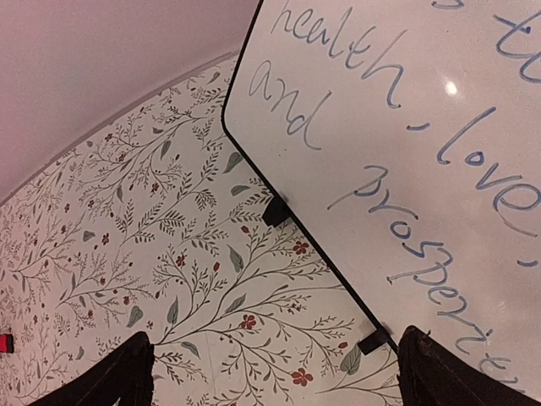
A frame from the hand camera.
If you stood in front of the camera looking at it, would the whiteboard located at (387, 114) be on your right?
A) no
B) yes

A

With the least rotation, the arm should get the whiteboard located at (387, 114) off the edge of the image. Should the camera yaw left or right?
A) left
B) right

A

